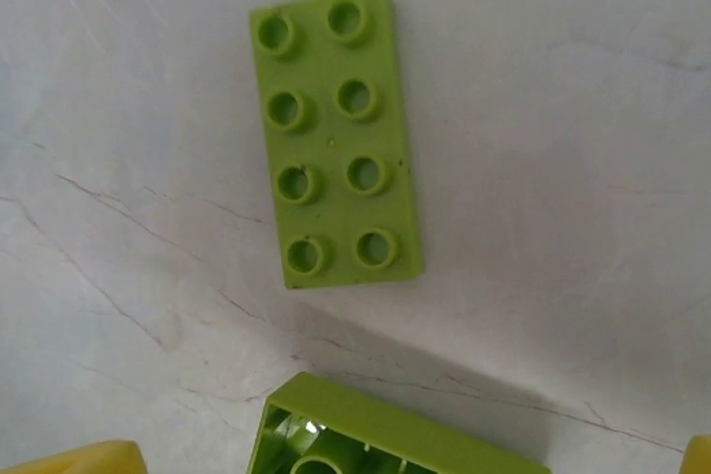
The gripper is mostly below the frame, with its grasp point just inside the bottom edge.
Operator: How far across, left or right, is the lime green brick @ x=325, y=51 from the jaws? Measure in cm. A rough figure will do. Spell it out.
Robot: Two centimetres left
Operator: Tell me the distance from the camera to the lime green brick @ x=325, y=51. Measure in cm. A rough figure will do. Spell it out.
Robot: Twelve centimetres
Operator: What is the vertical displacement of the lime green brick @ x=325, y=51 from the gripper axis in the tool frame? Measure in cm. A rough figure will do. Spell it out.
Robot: Six centimetres up
